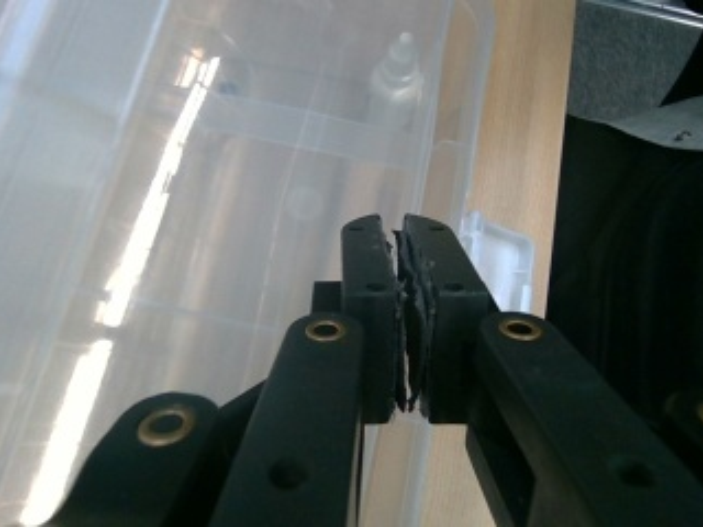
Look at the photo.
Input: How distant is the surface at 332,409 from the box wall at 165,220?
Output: 27.7 centimeters.
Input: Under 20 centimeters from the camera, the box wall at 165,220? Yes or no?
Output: No.
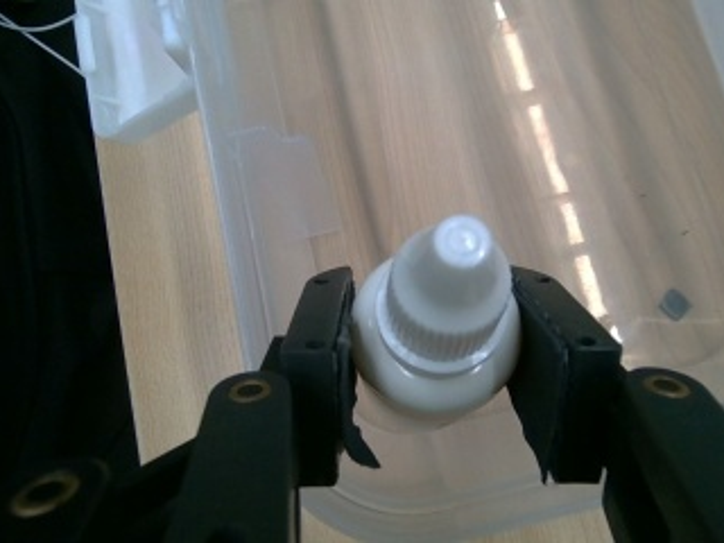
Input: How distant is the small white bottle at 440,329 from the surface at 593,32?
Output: 21.7 centimeters.
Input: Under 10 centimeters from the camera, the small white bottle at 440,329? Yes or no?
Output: Yes.
